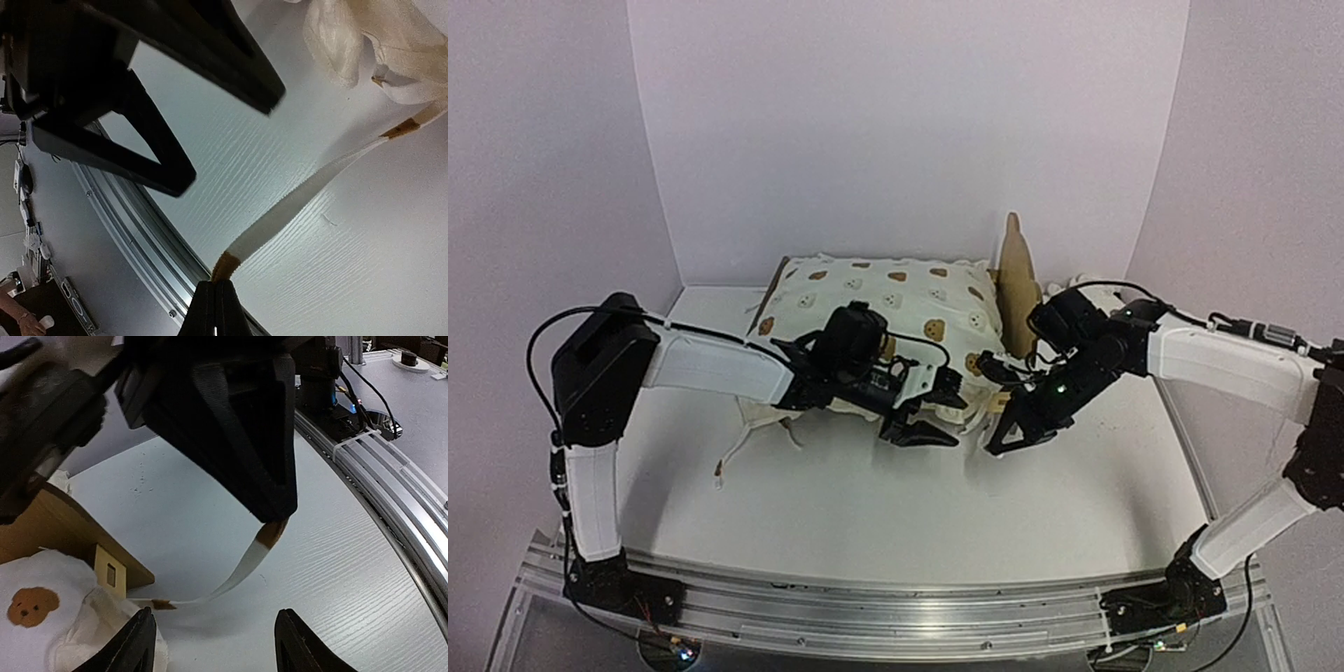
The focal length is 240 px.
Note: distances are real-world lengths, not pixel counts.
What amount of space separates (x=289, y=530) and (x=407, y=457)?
21.6cm

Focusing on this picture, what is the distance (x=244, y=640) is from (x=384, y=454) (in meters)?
0.311

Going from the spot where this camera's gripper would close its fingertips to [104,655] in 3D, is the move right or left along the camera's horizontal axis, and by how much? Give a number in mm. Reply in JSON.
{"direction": "left", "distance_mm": 35}

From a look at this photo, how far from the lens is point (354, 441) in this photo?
31.9cm

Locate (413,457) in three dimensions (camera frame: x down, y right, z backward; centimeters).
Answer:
(-6.4, 29.2, -26.7)

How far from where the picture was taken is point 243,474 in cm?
9.4

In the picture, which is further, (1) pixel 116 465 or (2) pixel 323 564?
(1) pixel 116 465

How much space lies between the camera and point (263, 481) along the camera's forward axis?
3.81 inches

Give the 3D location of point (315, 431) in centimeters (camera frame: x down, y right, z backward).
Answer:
(-11.3, 16.2, -36.1)

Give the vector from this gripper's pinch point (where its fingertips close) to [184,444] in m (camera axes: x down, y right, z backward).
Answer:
(-0.076, -0.014, -0.006)

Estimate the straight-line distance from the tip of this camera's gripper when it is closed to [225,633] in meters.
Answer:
0.146

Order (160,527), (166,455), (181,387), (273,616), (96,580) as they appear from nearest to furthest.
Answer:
(181,387) < (96,580) < (273,616) < (160,527) < (166,455)

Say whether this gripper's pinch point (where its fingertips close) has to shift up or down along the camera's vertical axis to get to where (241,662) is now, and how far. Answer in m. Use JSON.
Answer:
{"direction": "down", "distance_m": 0.102}

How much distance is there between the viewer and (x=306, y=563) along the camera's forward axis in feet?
0.787

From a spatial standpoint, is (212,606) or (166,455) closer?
(212,606)

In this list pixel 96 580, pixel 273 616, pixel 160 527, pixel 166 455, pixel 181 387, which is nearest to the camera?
pixel 181 387

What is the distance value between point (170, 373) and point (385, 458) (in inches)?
13.13

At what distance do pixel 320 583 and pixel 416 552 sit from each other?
12.0 centimetres

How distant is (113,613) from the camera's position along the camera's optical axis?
14.9cm

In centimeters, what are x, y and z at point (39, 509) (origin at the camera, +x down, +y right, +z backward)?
(0.8, -14.6, -15.9)

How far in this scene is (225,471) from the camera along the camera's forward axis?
9.6 centimetres

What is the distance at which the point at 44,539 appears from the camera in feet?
0.592

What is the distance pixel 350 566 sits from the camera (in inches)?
8.69

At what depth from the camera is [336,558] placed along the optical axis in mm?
232

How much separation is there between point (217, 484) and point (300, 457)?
0.132m

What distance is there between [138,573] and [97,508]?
0.668 ft
